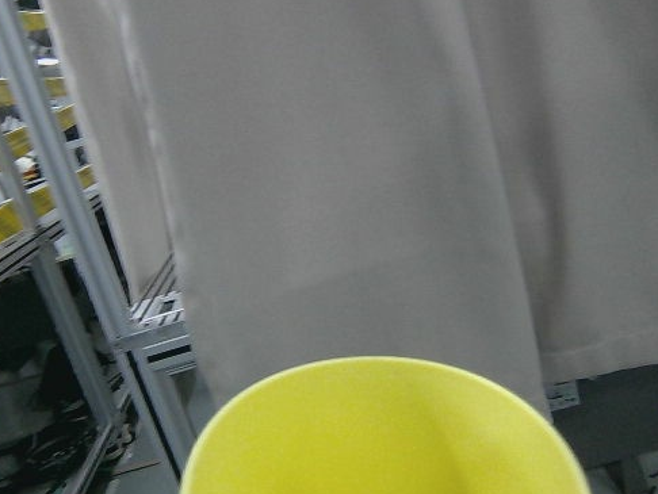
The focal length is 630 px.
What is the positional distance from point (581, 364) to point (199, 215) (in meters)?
0.545

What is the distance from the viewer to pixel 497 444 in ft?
0.432

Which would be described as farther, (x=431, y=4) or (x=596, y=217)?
(x=596, y=217)

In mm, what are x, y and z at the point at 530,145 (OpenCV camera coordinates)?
(248, -125, 776)

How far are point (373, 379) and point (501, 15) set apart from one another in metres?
0.686

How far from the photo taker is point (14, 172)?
6.073 ft

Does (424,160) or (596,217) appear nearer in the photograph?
(424,160)

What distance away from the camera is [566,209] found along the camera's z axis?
2.595 feet

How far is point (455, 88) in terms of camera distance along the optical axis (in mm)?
701

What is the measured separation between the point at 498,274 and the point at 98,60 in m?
0.652

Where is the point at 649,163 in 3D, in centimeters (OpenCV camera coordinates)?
(40.0, -10.5, 78.7)

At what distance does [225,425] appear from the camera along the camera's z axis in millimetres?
129

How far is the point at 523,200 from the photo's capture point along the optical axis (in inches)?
31.12

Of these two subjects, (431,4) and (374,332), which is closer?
(431,4)

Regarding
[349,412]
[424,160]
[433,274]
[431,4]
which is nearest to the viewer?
[349,412]

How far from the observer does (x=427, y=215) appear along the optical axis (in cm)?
76.6

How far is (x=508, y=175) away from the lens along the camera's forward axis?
780 mm

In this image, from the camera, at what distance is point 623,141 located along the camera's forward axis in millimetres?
778

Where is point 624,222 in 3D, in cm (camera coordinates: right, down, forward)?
(37.8, -3.1, 80.5)

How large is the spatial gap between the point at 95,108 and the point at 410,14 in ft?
1.610

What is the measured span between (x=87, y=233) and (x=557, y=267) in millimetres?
597

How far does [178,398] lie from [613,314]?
59.6 cm

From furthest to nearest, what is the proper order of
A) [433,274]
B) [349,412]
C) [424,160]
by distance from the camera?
[433,274] > [424,160] > [349,412]
